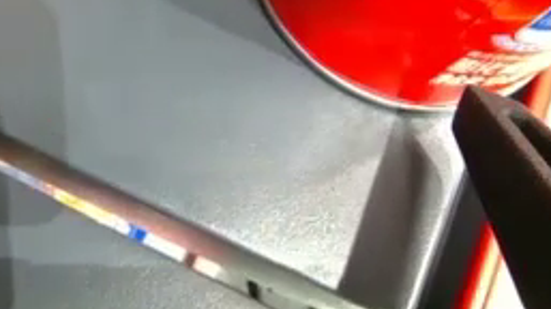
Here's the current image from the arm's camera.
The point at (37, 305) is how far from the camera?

Around 11.9 cm.

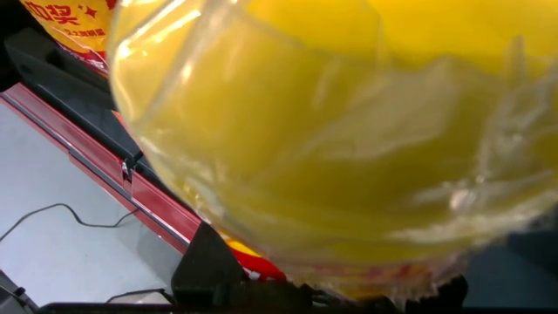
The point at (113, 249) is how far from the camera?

Around 113.5 cm.

